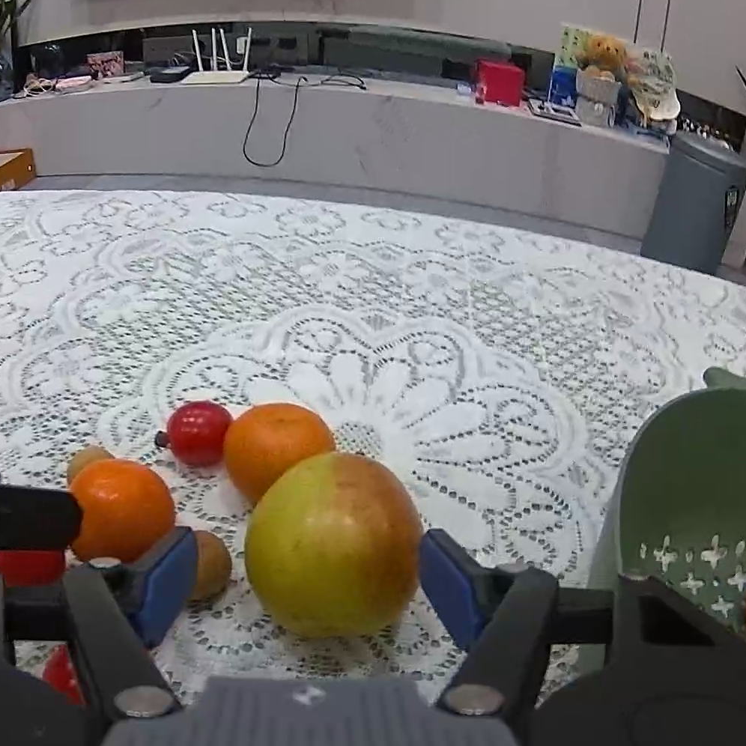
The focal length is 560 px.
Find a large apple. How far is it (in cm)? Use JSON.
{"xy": [337, 529], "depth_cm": 16.8}
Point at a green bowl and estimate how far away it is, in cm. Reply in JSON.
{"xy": [736, 481], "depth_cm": 20.5}
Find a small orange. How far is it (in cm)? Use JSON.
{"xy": [129, 511], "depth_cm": 19.8}
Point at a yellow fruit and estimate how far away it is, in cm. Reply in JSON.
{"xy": [212, 552], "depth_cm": 20.7}
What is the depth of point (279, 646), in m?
0.199
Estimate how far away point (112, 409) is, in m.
0.292
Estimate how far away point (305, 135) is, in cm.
153.6
